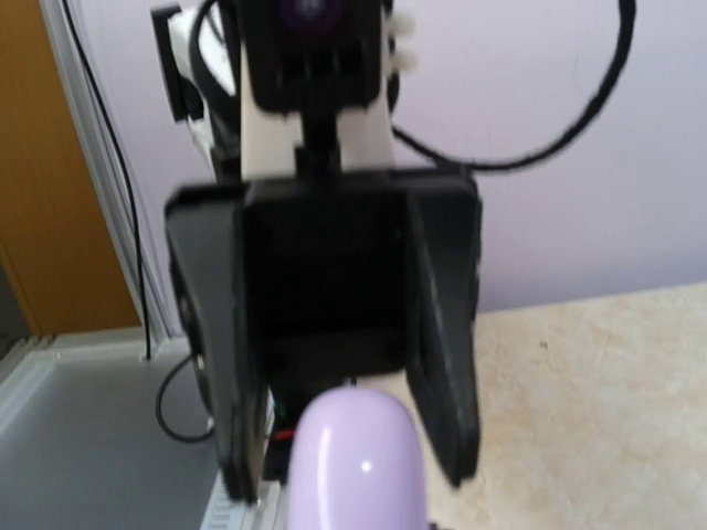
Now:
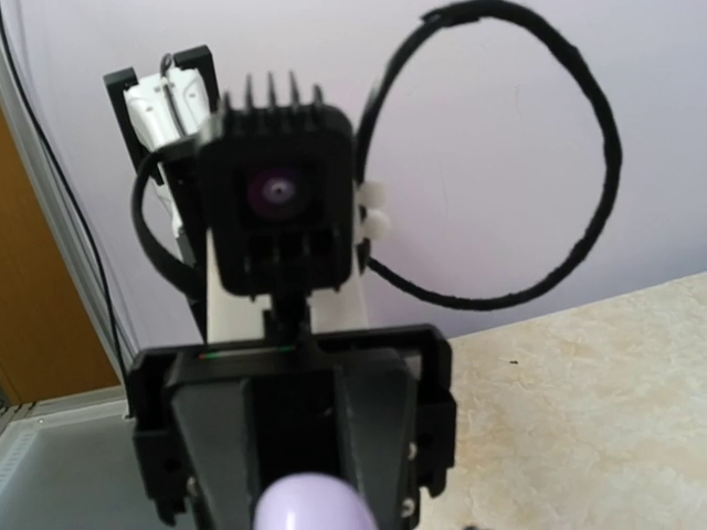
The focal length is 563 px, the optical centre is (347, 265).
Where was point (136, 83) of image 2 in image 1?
[179, 11]
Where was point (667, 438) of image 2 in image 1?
[694, 441]
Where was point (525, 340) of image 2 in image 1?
[557, 324]
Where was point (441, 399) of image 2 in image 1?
moved
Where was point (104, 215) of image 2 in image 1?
[141, 153]
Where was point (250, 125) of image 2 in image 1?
moved
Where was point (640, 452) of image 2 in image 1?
[664, 451]
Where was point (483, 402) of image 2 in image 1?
[507, 381]
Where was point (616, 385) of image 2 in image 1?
[647, 380]
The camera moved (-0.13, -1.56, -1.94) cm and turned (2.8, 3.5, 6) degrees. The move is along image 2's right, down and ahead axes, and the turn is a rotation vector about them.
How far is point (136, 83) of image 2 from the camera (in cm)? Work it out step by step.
Same point in image 1: (179, 11)
Lens distortion: too large to triangulate
Estimated depth ≈ 42.1 cm
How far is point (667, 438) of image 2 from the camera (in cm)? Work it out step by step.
Same point in image 1: (694, 441)
Lens distortion: too large to triangulate
Estimated depth ≈ 49.4 cm
